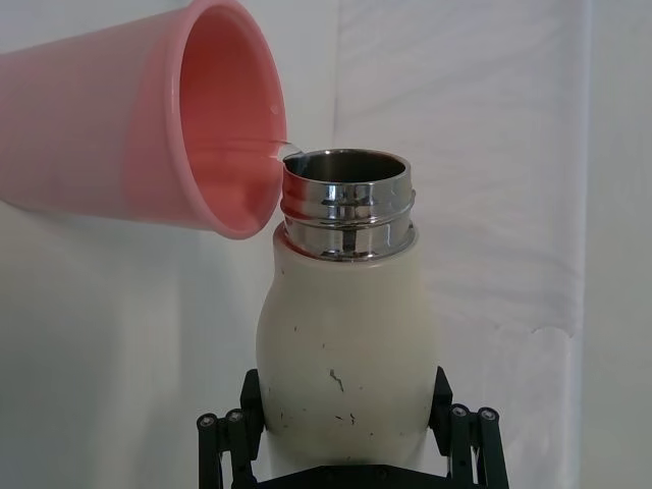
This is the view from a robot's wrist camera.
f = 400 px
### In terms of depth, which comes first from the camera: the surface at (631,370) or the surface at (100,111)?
Of the surface at (631,370) and the surface at (100,111), the camera is closer to the surface at (100,111).

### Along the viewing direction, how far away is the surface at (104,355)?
Seen from the camera, the surface at (104,355) lies at a depth of 16.6 cm.

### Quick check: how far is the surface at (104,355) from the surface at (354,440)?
The distance of the surface at (104,355) from the surface at (354,440) is about 10.9 cm.

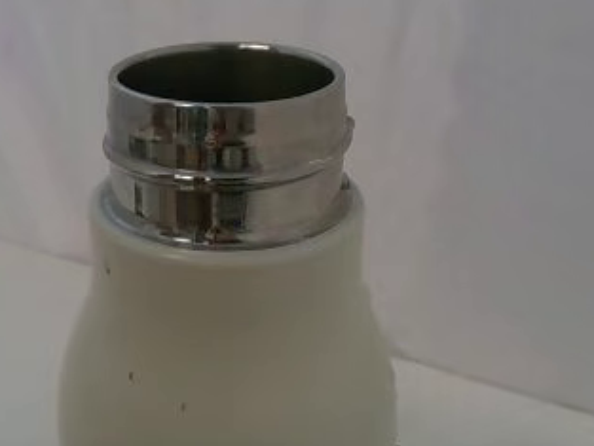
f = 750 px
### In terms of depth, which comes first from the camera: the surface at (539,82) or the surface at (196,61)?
Of the surface at (539,82) and the surface at (196,61), the camera is closer to the surface at (196,61).

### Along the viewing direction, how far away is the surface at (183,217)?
Seen from the camera, the surface at (183,217) lies at a depth of 11.5 cm.

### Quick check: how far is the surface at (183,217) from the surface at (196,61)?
The distance of the surface at (183,217) from the surface at (196,61) is about 4.1 cm.

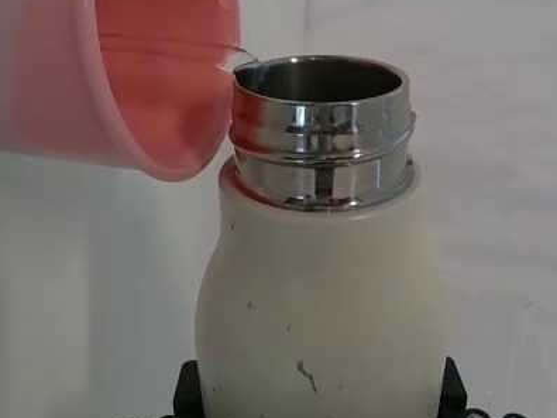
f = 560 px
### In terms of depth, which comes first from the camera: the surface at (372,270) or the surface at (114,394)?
Of the surface at (372,270) and the surface at (114,394), the camera is closer to the surface at (372,270).

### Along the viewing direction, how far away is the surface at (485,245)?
Seen from the camera, the surface at (485,245) lies at a depth of 46.1 cm.

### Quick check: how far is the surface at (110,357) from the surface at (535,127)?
The distance of the surface at (110,357) from the surface at (535,127) is about 37.9 cm.

